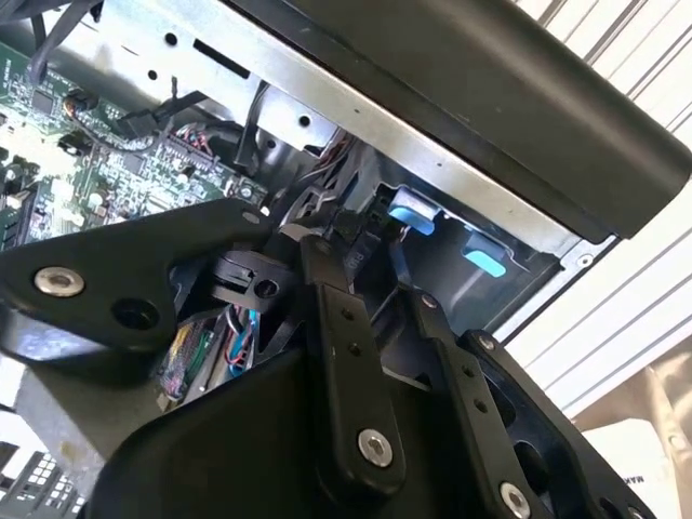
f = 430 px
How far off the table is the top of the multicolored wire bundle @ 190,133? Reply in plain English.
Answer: It reaches 2.0cm.
